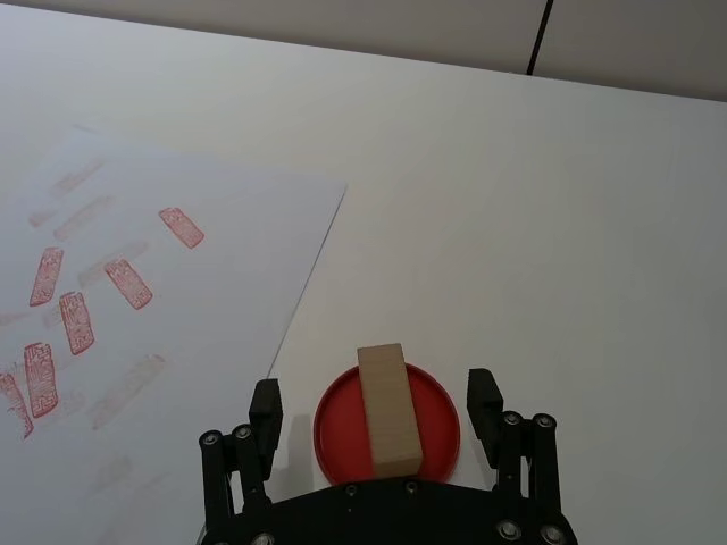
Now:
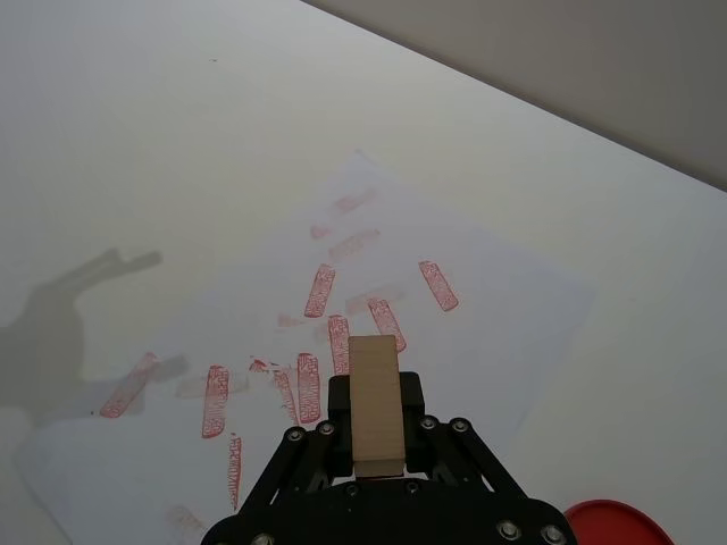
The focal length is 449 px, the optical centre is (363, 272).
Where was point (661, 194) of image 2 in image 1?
[389, 85]
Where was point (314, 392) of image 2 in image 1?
[47, 380]
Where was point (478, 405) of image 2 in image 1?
[239, 329]
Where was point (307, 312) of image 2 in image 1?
[33, 302]
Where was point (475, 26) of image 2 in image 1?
out of view
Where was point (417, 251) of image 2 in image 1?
[155, 202]
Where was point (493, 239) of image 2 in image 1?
[234, 167]
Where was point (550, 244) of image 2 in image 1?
[292, 156]
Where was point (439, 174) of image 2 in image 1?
[170, 125]
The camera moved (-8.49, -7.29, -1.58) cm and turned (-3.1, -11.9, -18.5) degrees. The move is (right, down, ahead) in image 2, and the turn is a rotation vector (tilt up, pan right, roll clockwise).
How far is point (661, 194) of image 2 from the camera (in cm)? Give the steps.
In image 1: (389, 85)
Lens distortion: small
Without the rotation = (389, 85) rotated by (3.1, 11.9, 18.5) degrees = (553, 81)
Disparity in y = 81 − 194 = -113 px
Pixels from centre = 81 − 272 = -191 px
Depth = (focal length × move down − pixels from centre × move ahead) / disparity = (449 × (-7.29) − (-191) × (-1.58)) / (-113) = (-3273.21 − 301.78) / (-113) = -3574.99 / (-113) = 31.6 cm
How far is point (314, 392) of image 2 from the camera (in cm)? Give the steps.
In image 1: (47, 380)
Lens distortion: small
Without the rotation = (47, 380) rotated by (3.1, 11.9, 18.5) degrees = (159, 265)
Disparity in x = 159 − 314 = -155 px
Pixels from centre = 159 − 363 = -204 px
Depth = (focal length × move right − pixels from centre × move ahead) / disparity = (449 × (-8.49) − (-204) × (-1.58)) / (-155) = (-3812.01 − 322.32) / (-155) = -4134.33 / (-155) = 26.7 cm
